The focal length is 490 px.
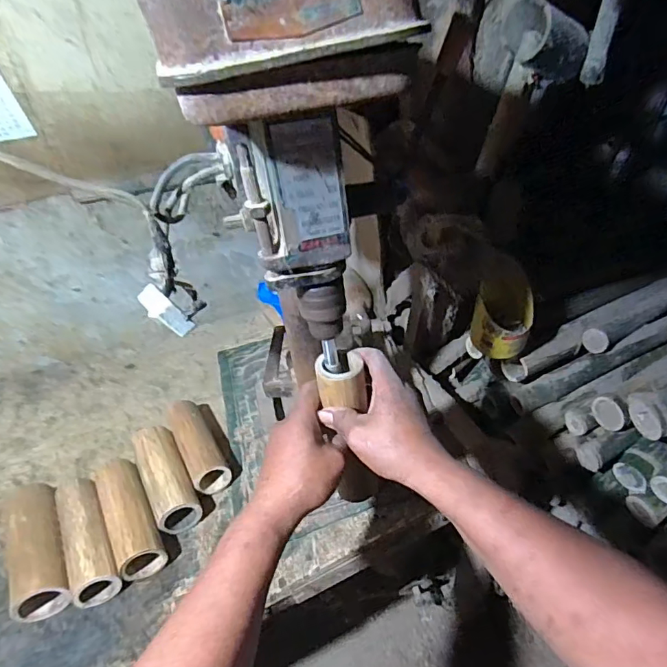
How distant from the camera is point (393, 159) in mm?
872

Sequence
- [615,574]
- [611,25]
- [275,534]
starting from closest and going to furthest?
[615,574], [275,534], [611,25]

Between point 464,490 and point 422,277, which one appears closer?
point 464,490

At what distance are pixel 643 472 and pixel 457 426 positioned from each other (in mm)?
305

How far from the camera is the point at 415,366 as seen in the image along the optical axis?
2.957ft

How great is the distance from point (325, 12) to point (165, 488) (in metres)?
0.600

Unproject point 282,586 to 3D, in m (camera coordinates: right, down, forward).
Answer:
(-0.058, 0.315, 0.589)

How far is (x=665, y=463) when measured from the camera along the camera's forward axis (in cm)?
67.4

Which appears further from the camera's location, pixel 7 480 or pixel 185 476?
pixel 7 480

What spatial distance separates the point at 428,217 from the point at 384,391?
43.4cm

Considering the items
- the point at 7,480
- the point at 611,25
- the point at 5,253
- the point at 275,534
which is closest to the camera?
the point at 275,534

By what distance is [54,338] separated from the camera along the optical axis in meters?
1.049

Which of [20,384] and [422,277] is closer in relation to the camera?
[422,277]

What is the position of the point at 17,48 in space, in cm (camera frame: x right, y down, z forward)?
(-42.3, -38.6, 78.1)

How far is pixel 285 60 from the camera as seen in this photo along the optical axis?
27.3cm

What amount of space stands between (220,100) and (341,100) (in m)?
0.067

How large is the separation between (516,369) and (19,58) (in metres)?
0.875

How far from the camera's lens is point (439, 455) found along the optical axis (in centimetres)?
38.7

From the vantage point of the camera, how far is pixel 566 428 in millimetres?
823

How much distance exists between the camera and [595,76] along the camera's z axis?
686 mm

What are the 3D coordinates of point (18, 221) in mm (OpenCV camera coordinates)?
(-525, -182, 940)

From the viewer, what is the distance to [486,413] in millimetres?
885

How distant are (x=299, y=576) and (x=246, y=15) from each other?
569mm
